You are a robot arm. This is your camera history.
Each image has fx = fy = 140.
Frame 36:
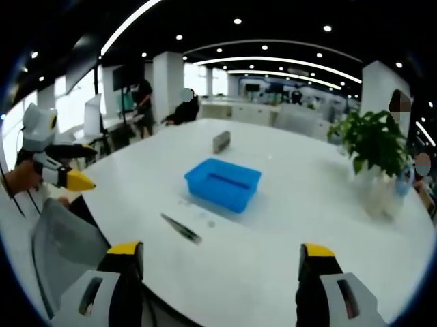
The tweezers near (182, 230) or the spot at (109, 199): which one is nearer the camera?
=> the tweezers near (182, 230)
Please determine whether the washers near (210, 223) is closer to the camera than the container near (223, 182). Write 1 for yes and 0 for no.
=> 1
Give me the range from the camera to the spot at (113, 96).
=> approx. 107.8 in
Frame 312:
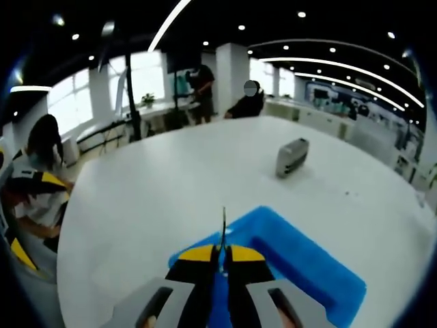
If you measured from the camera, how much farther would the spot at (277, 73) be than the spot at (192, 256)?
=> approx. 169.3 in
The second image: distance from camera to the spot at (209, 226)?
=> approx. 7.9 in
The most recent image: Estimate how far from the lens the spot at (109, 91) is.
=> approx. 95.9 in
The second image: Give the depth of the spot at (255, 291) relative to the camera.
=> approx. 1.8 in
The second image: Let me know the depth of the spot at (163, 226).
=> approx. 7.8 in
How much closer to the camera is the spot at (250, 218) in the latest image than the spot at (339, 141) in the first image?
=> 94.1 in
